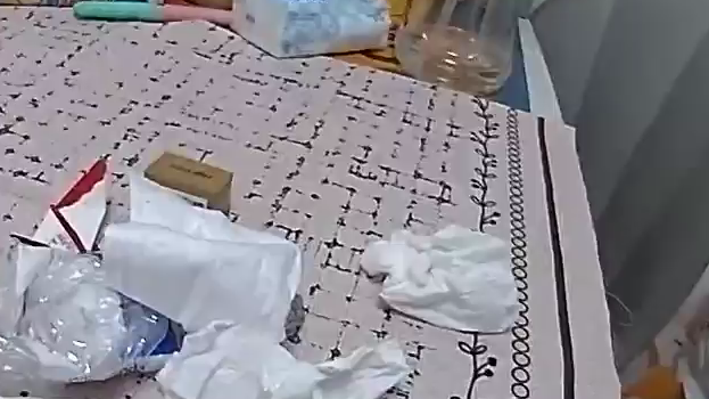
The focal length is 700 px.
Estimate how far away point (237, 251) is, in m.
0.276
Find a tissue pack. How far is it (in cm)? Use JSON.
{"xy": [291, 17], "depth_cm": 61.3}
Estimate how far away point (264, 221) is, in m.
0.424
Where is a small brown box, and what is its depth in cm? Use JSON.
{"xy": [203, 177], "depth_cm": 39.2}
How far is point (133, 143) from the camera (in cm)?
47.1
